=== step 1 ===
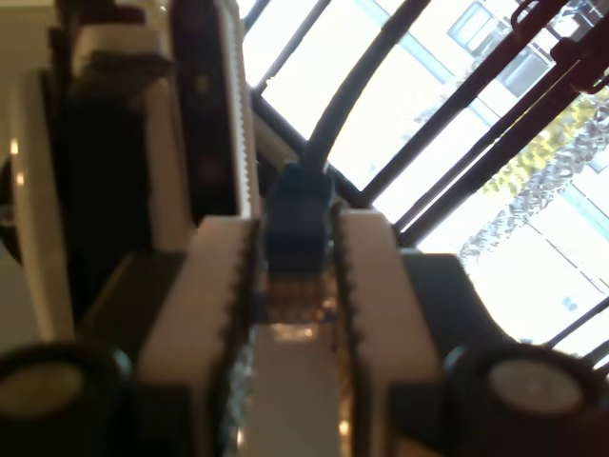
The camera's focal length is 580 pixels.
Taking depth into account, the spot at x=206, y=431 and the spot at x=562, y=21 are 3.21 m apart.
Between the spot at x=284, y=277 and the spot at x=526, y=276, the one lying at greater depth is the spot at x=526, y=276.
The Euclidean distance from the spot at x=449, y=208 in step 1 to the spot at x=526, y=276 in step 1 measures 0.55 m.
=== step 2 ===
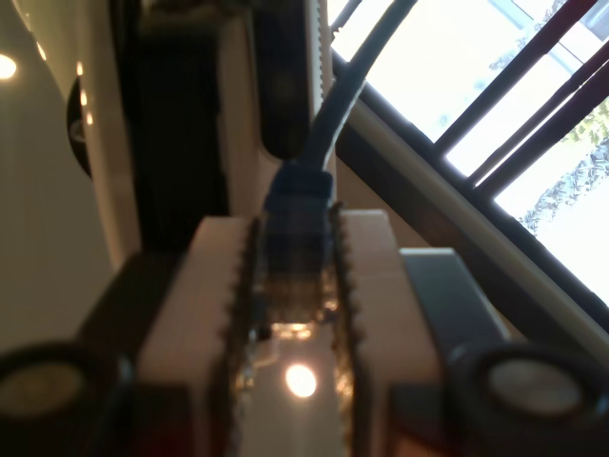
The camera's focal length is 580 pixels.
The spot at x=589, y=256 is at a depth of 2.49 m.
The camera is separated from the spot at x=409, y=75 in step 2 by 2.56 m.
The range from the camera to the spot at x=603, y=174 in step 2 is 2.50 m.
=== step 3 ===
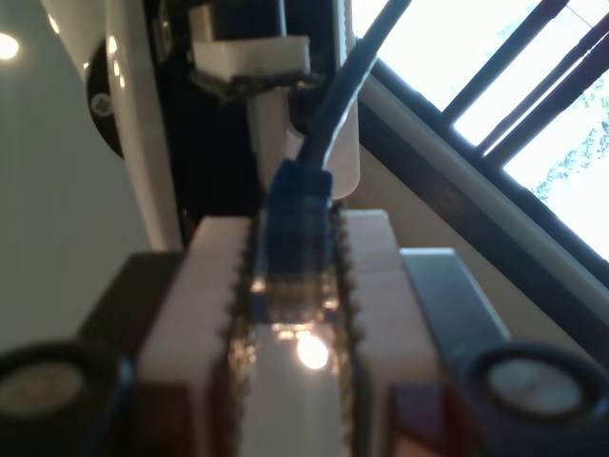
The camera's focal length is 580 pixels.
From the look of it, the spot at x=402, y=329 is 0.08 m from the camera.
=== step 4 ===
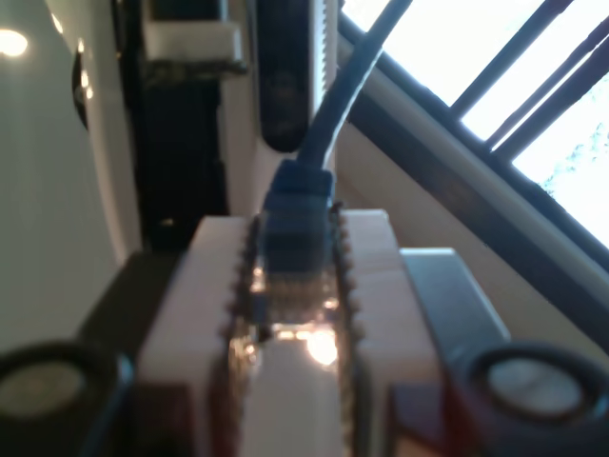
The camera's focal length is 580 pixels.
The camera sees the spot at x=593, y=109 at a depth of 2.47 m.
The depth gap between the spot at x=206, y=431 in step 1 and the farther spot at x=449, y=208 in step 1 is 2.88 m.
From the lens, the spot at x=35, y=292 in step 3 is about 2.43 m away.
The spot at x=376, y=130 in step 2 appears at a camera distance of 2.46 m.
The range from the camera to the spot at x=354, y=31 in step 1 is 3.02 m.
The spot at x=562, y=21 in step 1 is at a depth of 2.82 m.
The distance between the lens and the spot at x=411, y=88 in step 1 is 2.93 m.
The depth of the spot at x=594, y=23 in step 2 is 2.46 m.
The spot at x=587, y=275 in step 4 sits 2.40 m from the camera.
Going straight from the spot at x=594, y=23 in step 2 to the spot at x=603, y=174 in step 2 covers 0.64 m.
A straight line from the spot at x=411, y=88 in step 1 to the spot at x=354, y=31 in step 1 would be 0.43 m long.
